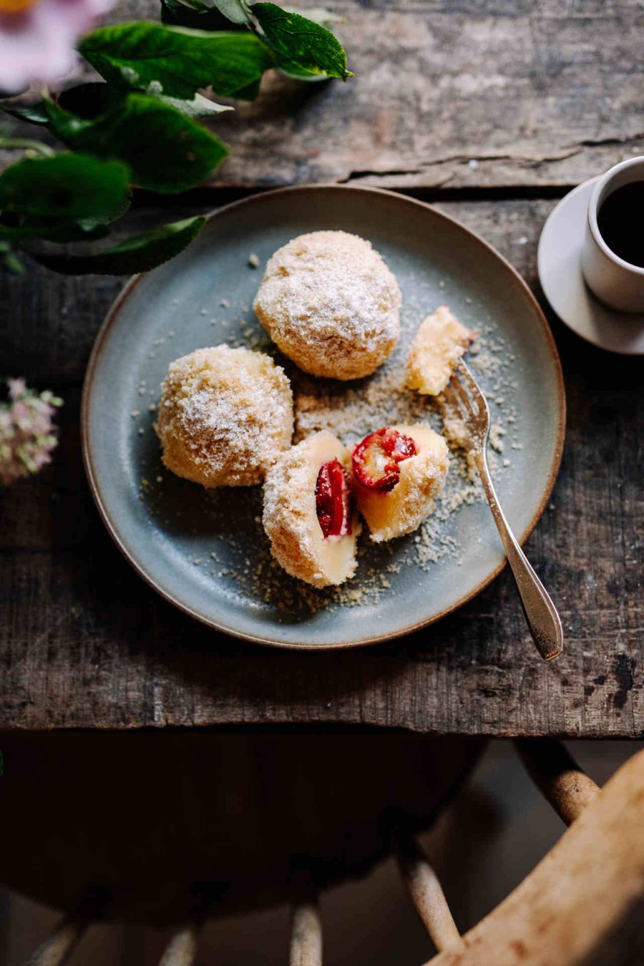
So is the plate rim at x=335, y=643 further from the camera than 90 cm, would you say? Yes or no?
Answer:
no
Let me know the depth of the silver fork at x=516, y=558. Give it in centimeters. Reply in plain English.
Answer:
The camera's distance to the silver fork at x=516, y=558 comes out to 51.4 cm.
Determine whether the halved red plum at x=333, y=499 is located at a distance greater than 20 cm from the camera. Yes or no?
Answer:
yes
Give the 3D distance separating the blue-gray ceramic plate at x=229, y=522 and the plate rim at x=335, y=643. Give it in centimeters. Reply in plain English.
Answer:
Measured in 3D, the distance from the blue-gray ceramic plate at x=229, y=522 to the plate rim at x=335, y=643 is 8.6 cm.
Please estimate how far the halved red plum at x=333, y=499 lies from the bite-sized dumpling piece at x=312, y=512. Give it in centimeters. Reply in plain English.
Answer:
A straight line from the halved red plum at x=333, y=499 to the bite-sized dumpling piece at x=312, y=512 would be 1.3 cm long.
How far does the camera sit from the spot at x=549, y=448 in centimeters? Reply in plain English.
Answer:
From the lens, the spot at x=549, y=448 is about 53.4 cm away.
